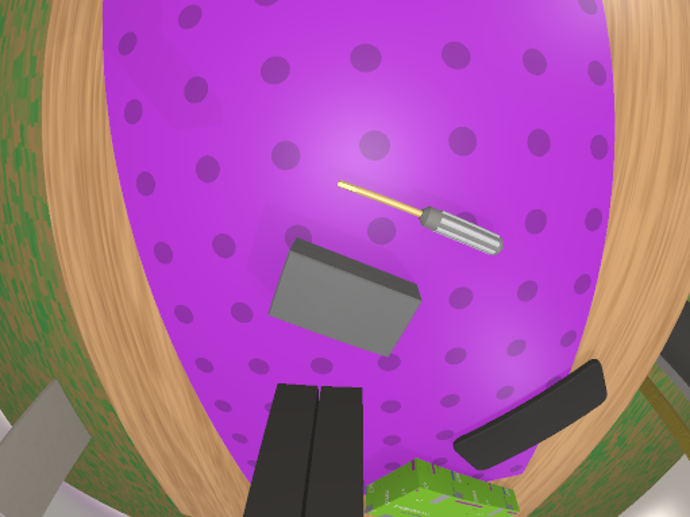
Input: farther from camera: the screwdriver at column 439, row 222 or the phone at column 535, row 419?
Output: The phone is further away.
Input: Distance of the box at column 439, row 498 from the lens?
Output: 24.1 centimeters from the camera.
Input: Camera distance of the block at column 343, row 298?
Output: 17.3 centimeters.
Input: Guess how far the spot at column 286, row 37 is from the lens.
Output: The camera is 14.1 centimeters from the spot at column 286, row 37.
